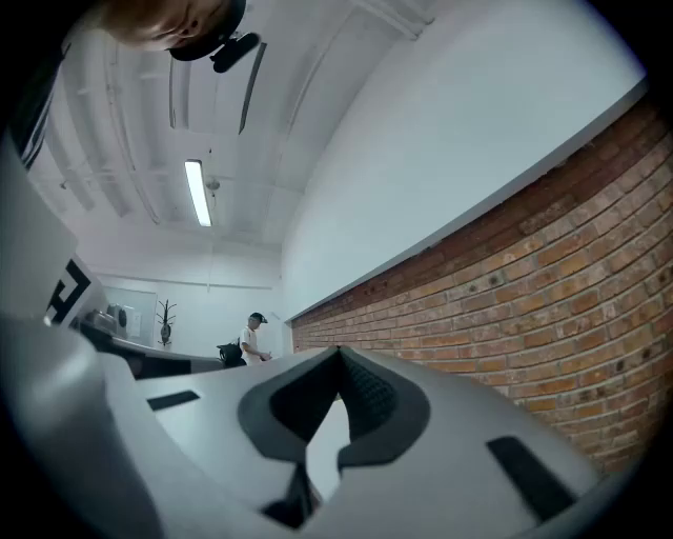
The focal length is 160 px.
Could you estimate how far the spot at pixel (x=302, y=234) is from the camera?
From the lens, the spot at pixel (x=302, y=234) is about 214.6 cm away.
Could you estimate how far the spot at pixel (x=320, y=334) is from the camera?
From the lens, the spot at pixel (x=320, y=334) is about 170.3 cm away.
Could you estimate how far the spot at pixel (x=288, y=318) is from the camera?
From the lens, the spot at pixel (x=288, y=318) is about 250.0 cm away.
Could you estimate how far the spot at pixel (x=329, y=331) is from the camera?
From the lens, the spot at pixel (x=329, y=331) is about 151.5 cm away.
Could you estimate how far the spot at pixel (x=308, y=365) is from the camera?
From the lens, the spot at pixel (x=308, y=365) is about 7.9 cm away.
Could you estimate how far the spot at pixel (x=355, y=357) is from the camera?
From the lens, the spot at pixel (x=355, y=357) is about 9.2 cm away.
